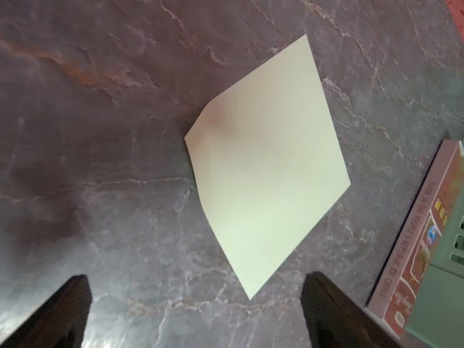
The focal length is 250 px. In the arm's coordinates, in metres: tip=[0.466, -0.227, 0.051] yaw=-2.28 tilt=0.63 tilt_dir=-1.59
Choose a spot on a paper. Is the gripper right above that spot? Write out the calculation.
Paper: at (270, 173)
Spot straight below the gripper: (157, 239)
Gap right in the picture ≈ 0.077 m
Gap up in the picture ≈ 0.025 m
Picture right, in the arm's axes = (cos(yaw), sin(yaw)) = (cos(-2.28), sin(-2.28)) = (-0.651, -0.759)
Picture up, in the arm's axes = (-sin(yaw), cos(yaw)) = (0.759, -0.651)
Move = gap right × picture right + gap up × picture up = 0.077 × (-0.651, -0.759) + 0.025 × (0.759, -0.651) = (-0.031, -0.075) m
Target = tip + move = (0.466, -0.227) + (-0.031, -0.075) = (0.435, -0.302) m
Length of the move = √((-0.031)² + (-0.075)²) = 0.081 m
Lined up (within 0.02 m)? 0.081 ≥ 0.02, so no
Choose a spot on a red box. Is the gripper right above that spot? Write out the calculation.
Red box: at (391, 302)
Spot straight below the gripper: (157, 239)
Gap right in the picture ≈ 0.210 m
Gap up in the picture ≈ -0.095 m
Picture right, in the arm's axes = (cos(yaw), sin(yaw)) = (cos(-2.28), sin(-2.28)) = (-0.651, -0.759)
Picture up, in the arm's axes = (-sin(yaw), cos(yaw)) = (0.759, -0.651)
Move = gap right × picture right + gap up × picture up = 0.210 × (-0.651, -0.759) + (-0.095) × (0.759, -0.651) = (-0.209, -0.098) m
Target = tip + move = (0.466, -0.227) + (-0.209, -0.098) = (0.257, -0.325) m
Length of the move = √((-0.209)² + (-0.098)²) = 0.231 m
Lined up (within 0.02 m)? 0.231 ≥ 0.02, so no
